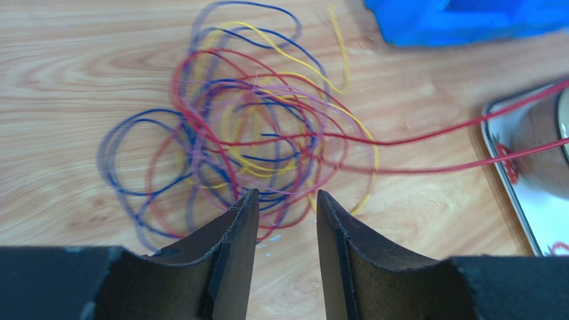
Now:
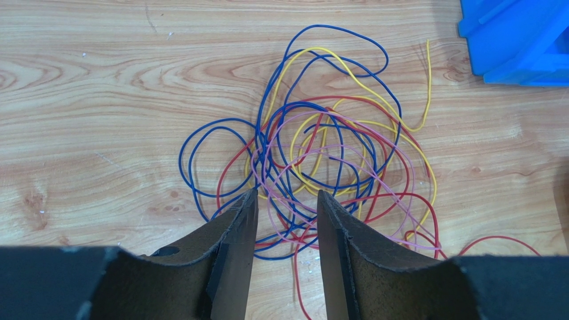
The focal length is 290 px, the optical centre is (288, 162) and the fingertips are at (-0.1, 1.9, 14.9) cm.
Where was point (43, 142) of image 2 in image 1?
out of view
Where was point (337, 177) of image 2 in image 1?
[276, 154]
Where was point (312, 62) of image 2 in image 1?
[230, 42]
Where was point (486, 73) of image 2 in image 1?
[395, 39]
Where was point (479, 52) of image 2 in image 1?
[386, 20]
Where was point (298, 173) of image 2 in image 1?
[238, 156]
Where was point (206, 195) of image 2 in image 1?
[136, 196]
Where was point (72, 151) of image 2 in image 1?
out of view
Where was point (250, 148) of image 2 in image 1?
[179, 138]
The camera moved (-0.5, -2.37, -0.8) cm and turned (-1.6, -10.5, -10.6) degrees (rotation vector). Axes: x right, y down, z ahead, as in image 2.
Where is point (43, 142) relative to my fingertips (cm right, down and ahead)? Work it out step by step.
Match in image 1: out of view, so can't triangulate
Depth ≈ 20.6 cm
Right of the camera ≈ -17.7 cm
Down from the camera ≈ -1.5 cm
From the fingertips = (right, down, depth) - fingertips = (-17.7, -1.5, 20.6) - (-0.1, 1.9, 14.9) = (-17.6, -3.4, 5.7) cm
Between the fingers? no
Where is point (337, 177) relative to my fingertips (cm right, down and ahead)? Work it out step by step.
Match in image 1: (276, 154)
Lens distortion: small
Without the rotation = (276, 154) rotated by (1.6, 10.5, 10.6) degrees = (332, 149)
Parallax in y = 149 - 177 = -28 px
Pixels from centre = 149 - 162 = -13 px
Depth = (focal length × move down - pixels from centre × move ahead) / parallax = (290 × (-2.37) - (-13) × (-0.8)) / (-28) = (-687.3 - 10.4) / (-28) = -697.7 / (-28) = 24.9 cm
Right of the camera = (x - centre x) × depth / focal length = (337 - 288) × 24.9 / 290 = 4.2 cm
Down from the camera = (y - centre y) × depth / focal length = (177 - 162) × 24.9 / 290 = 1.3 cm
From the fingertips = (right, down, depth) - fingertips = (4.2, 1.3, 24.9) - (-0.1, 1.9, 14.9) = (4.3, -0.6, 10.0) cm
Between the fingers? no
